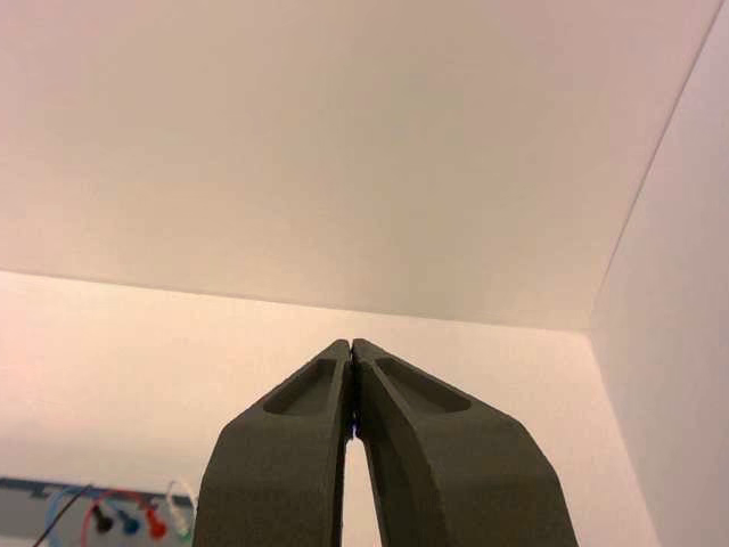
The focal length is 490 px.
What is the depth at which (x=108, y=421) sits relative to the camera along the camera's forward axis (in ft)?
1.705

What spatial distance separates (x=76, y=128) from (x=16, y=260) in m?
0.279

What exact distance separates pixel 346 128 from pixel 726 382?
43.2cm

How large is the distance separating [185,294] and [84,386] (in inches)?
7.57

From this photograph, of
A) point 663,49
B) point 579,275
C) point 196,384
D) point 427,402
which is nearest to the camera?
point 427,402

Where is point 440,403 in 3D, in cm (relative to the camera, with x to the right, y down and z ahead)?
(1.4, 2.5, 9.4)

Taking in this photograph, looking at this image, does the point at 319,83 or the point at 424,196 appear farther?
the point at 424,196

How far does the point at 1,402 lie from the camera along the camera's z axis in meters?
0.528

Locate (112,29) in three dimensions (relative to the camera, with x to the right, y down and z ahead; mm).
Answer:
(-274, -266, 500)

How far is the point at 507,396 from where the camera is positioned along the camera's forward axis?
1.975 feet

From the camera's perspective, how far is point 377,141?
0.560 meters

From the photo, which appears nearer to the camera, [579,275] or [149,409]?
[149,409]

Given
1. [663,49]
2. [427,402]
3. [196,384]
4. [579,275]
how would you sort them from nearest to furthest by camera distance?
[427,402], [663,49], [196,384], [579,275]

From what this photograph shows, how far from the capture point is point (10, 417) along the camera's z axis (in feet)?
1.691

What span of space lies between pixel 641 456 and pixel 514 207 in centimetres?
30.4

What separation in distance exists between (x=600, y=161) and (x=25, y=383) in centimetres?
72.2

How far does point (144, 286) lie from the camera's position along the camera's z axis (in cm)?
71.2

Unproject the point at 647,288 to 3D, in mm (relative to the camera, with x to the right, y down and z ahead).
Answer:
(310, 17, 557)

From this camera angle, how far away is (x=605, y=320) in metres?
0.642

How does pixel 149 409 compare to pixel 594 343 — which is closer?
pixel 149 409

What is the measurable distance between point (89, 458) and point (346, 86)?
482 mm

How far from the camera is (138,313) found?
2.149ft

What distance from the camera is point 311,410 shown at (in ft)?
0.297
